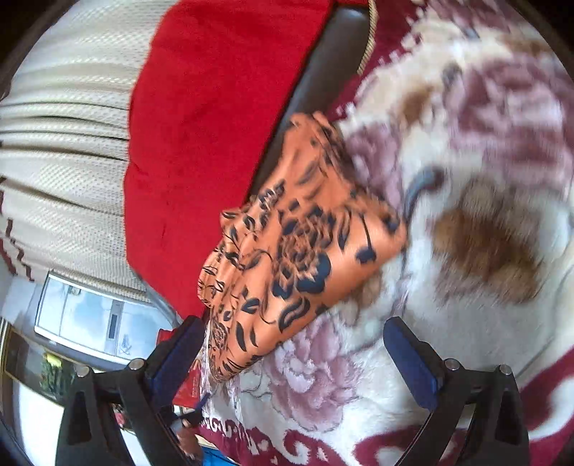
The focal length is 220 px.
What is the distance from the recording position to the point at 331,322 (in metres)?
0.151

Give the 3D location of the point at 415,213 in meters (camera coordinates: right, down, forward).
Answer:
(0.074, -0.023, 0.115)

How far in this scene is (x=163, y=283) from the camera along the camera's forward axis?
873 millimetres

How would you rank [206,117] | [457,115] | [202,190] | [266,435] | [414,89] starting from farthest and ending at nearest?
[202,190] > [206,117] > [266,435] > [414,89] > [457,115]

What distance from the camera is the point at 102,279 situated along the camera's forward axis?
120.0cm

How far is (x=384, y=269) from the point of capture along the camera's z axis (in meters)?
0.123

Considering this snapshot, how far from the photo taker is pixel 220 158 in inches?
17.64

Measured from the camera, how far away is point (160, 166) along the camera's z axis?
0.537 m

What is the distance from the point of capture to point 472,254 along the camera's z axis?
0.257ft

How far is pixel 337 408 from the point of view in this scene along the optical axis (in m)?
0.118

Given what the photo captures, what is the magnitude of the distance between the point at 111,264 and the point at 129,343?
0.572 m

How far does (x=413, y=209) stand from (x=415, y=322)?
66 mm

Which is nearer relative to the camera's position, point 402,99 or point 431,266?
point 431,266

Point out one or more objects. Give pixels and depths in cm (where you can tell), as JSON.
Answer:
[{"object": "cream curtain", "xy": [60, 143]}, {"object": "white appliance", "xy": [89, 322]}, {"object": "dark strip", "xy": [323, 72], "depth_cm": 28.5}]

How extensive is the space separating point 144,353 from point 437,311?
5.582 feet

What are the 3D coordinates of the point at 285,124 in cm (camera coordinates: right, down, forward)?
(-1.1, -23.7, 36.0)

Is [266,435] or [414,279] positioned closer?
[414,279]

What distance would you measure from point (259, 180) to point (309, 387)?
1.292ft
